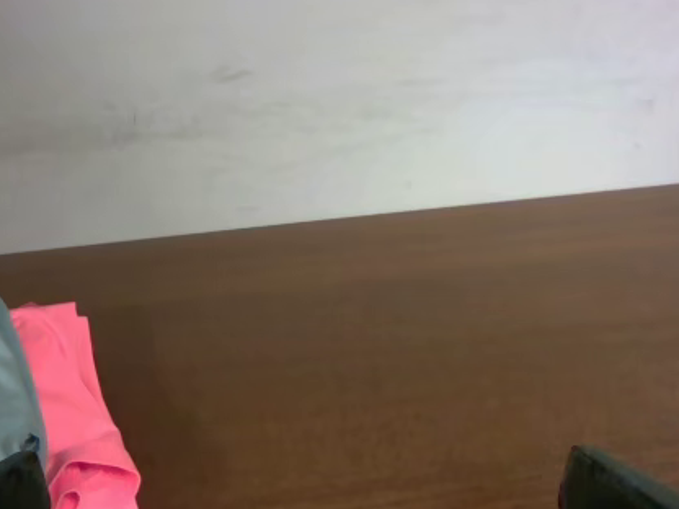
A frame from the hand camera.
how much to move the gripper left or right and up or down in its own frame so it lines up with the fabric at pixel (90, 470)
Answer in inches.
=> Left by 4.4 in and down by 5.2 in.
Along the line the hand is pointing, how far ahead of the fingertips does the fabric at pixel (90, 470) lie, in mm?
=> 133 mm.
